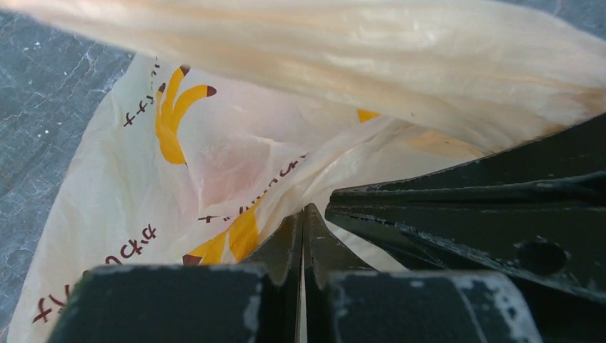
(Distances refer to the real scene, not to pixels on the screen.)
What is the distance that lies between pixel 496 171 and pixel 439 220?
0.069 feet

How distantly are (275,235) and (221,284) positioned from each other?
2.78 inches

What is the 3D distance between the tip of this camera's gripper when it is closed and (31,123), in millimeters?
284

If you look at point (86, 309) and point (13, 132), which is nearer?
point (86, 309)

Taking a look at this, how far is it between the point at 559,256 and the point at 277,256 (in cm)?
6.6

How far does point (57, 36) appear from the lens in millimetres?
272

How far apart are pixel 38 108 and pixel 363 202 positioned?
31.4 cm

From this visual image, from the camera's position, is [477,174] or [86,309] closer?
[86,309]

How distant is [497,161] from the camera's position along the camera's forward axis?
0.090m

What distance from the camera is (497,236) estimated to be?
0.078 metres

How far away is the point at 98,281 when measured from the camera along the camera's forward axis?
0.033 metres

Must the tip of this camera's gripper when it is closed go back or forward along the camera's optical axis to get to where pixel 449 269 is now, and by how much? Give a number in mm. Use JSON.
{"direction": "back", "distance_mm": 54}

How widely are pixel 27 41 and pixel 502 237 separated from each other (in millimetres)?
377

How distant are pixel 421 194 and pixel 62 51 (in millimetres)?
330

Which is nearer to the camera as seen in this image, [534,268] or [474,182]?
[534,268]

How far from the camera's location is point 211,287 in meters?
0.032

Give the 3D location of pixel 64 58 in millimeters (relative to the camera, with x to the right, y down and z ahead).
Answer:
(-218, -102, 274)

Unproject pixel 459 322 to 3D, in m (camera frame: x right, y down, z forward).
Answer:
(0.015, 0.015, 0.030)

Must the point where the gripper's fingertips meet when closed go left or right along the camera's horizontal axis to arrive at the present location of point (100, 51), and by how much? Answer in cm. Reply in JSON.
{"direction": "left", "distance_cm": 18.6}

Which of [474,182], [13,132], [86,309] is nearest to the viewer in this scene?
[86,309]

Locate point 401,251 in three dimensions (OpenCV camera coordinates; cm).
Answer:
(3.5, 2.9, 11.5)

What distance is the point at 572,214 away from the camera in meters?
0.069

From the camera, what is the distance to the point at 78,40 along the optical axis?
27.4 centimetres

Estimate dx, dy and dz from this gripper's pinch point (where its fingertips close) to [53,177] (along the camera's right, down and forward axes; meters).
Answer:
(-0.232, -0.014, 0.132)

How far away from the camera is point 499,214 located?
8.1cm

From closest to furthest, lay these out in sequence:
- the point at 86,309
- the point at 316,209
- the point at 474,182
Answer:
1. the point at 86,309
2. the point at 474,182
3. the point at 316,209

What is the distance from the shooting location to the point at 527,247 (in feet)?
0.236
